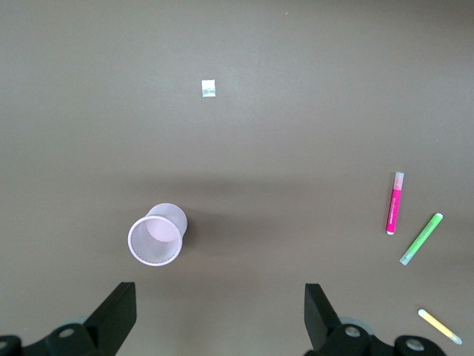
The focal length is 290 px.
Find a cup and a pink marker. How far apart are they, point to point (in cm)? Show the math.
Cup: pixel (155, 236), depth ≈ 57.9 cm
Pink marker: pixel (392, 219), depth ≈ 59.4 cm
Difference across the image ≈ 48.9 cm
Depth difference = 59.4 - 57.9 = 1.5 cm
Total distance = sqrt(difference across the image^2 + depth difference^2) = sqrt(48.9^2 + 1.5^2) = 48.9 cm
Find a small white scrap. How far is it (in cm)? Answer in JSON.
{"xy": [208, 84], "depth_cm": 53.3}
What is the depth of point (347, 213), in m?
0.597
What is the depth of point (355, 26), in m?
0.525
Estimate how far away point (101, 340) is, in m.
0.115
